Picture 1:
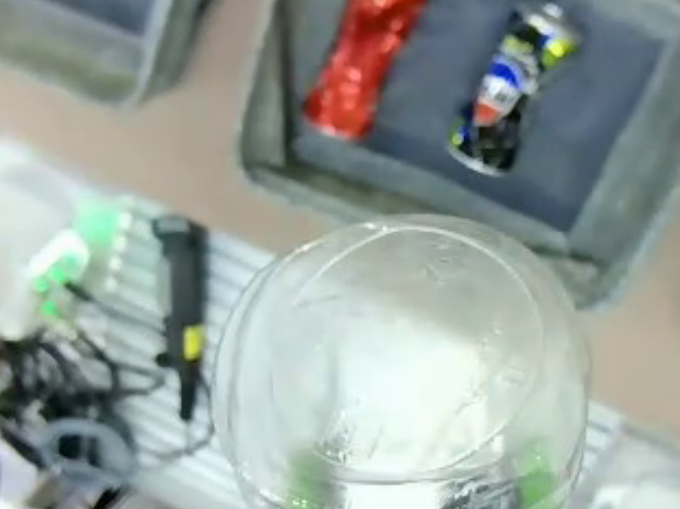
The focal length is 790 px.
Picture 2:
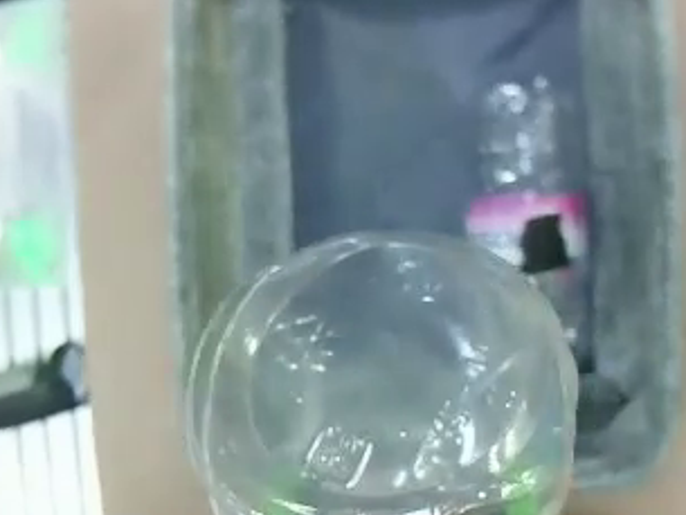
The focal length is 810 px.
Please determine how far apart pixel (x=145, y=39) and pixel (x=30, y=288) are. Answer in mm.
272

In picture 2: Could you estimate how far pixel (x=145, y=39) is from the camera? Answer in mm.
461

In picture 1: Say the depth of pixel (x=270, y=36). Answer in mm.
509

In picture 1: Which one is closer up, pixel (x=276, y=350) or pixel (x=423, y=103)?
pixel (x=276, y=350)

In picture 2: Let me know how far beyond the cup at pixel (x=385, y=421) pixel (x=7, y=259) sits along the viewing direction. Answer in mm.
540

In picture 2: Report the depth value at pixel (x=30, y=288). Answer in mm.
639

